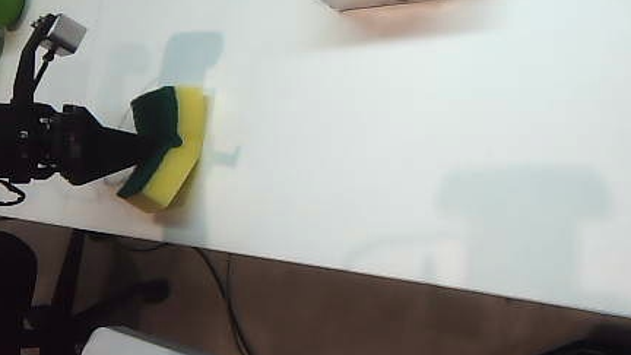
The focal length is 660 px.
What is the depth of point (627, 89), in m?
0.333
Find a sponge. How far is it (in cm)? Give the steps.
Location: (171, 114)
Endpoints: (154, 210), (172, 86)
Span in the image = √((172 − 154)² + (210 − 86)²) = 125 px
True span ≈ 10.3 cm
Distance = focal length × true span / span in the image = 660 × 10.3 / 125 = 54.4 cm
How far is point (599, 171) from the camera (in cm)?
33.5
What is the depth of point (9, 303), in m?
1.765
